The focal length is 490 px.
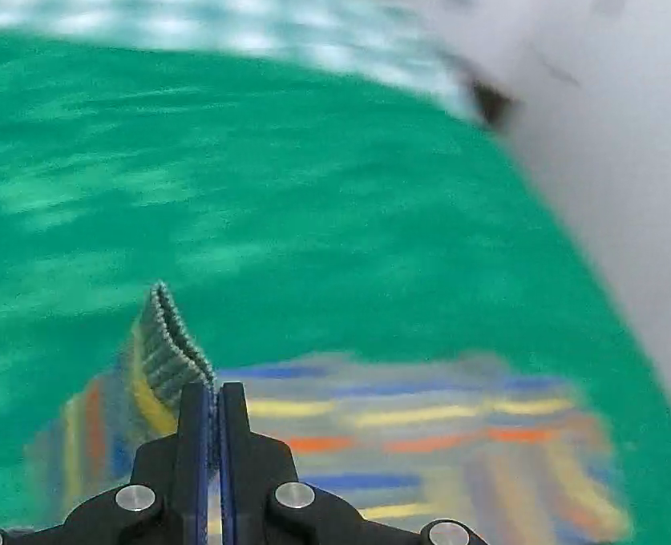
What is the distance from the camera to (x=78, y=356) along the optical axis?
294 millimetres

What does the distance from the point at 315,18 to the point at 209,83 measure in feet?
1.607

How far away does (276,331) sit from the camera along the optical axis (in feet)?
1.256

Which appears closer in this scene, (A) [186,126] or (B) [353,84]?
(A) [186,126]

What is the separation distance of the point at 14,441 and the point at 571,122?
1.748m

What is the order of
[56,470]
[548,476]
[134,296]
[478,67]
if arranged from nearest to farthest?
[56,470] < [134,296] < [548,476] < [478,67]

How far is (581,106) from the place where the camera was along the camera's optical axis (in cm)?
147.2

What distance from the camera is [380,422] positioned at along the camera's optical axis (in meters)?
0.360

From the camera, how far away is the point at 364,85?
90.2 cm

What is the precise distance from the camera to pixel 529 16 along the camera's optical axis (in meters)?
1.676

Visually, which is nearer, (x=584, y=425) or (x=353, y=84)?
(x=584, y=425)

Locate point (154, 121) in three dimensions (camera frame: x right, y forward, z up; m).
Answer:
(-0.213, 0.549, 0.185)

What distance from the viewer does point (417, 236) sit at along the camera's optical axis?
1.863 feet

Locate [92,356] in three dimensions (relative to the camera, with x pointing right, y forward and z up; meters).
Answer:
(-0.161, 0.300, -0.058)

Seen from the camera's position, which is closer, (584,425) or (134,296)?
(134,296)

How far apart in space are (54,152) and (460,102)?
970mm

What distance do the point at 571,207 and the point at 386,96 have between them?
92.7 centimetres

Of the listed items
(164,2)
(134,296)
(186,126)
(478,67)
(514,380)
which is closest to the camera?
(134,296)

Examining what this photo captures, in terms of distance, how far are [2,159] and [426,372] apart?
447 mm

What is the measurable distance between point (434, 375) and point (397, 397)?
48mm

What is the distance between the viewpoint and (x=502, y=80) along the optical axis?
1838mm

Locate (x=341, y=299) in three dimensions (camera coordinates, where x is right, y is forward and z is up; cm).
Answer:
(0.5, 43.8, -2.3)

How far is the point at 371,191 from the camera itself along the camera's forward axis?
0.605m
